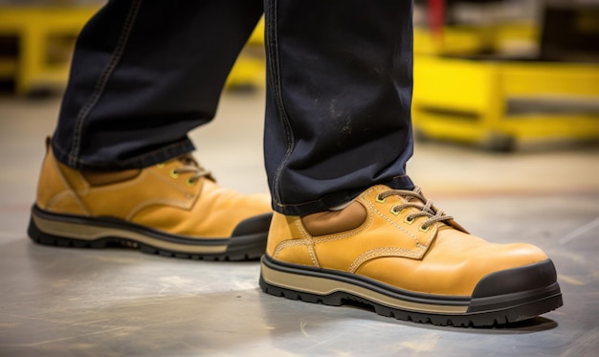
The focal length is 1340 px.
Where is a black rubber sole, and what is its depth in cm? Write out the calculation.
Position in the image: (411, 301)
Opposite edges: (259, 281), (561, 304)
Span in the image = sqrt((561 - 259)**2 + (304 - 281)**2) = 303 px
True span ~ 29.4 cm
Distance from the camera = focal length * true span / span in the image = 1340 * 29.4 / 303 = 130.0 cm
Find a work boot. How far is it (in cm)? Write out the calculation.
Position in the image: (407, 263)
Opposite edges: (269, 243), (559, 286)
Span in the image = sqrt((559 - 269)**2 + (286 - 243)**2) = 293 px
True span ~ 29.1 cm
Distance from the camera = focal length * true span / span in the image = 1340 * 29.1 / 293 = 133.1 cm
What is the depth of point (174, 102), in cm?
154.7
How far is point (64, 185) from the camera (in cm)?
158.8
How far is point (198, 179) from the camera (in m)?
1.57
